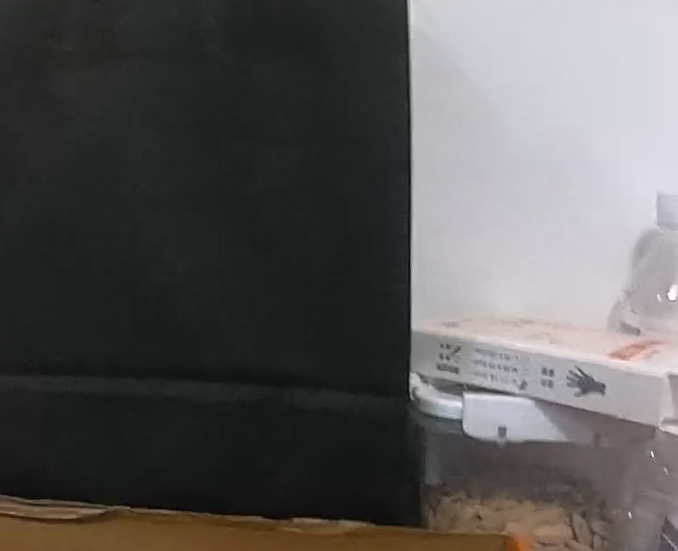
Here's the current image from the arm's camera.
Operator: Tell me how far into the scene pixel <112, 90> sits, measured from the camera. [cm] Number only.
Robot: 27.7
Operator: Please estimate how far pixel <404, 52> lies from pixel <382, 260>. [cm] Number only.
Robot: 8.3
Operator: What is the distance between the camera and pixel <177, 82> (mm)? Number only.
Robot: 272
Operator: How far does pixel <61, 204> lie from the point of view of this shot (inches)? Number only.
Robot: 11.1
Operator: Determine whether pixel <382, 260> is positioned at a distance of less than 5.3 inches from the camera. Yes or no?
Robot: No.
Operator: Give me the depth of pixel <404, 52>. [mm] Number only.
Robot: 251
